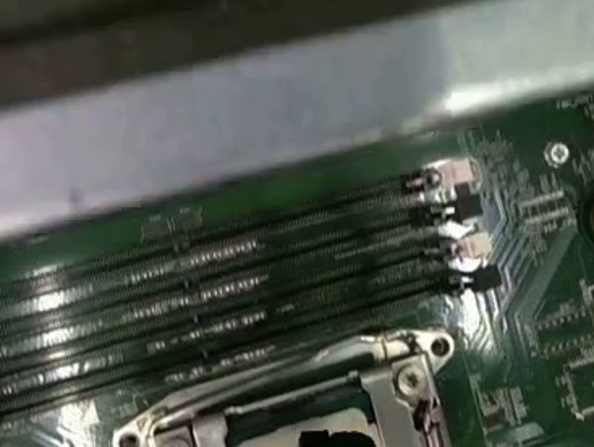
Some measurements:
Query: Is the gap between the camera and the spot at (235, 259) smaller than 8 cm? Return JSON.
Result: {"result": false}
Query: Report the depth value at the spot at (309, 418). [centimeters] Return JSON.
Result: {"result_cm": 18.1}
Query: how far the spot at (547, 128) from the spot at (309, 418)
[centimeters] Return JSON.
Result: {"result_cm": 11.3}
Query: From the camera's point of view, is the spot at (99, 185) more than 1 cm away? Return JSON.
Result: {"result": true}
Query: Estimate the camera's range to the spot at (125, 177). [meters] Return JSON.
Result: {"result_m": 0.036}
